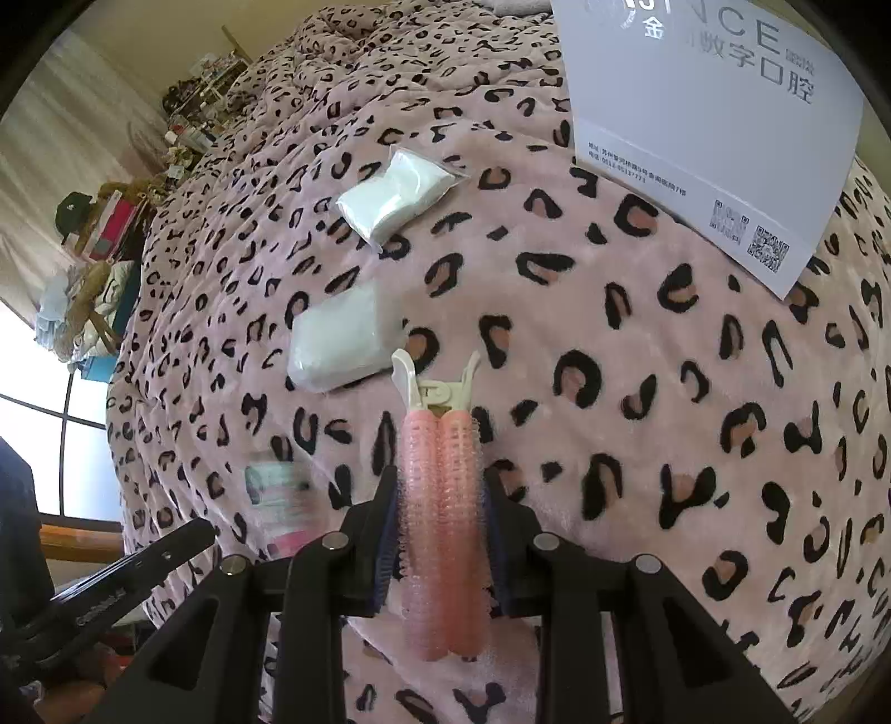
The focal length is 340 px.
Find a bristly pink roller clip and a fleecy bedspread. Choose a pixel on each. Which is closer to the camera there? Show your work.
Bristly pink roller clip: at (440, 496), depth ≈ 10.3 cm
Fleecy bedspread: at (669, 411), depth ≈ 16.6 cm
Comparison: 10.3 < 16.6
Closer to the camera: bristly pink roller clip
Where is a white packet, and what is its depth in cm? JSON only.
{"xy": [388, 199], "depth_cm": 25.6}
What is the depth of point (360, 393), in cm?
24.8
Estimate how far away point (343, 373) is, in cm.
23.6
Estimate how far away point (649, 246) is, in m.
0.183
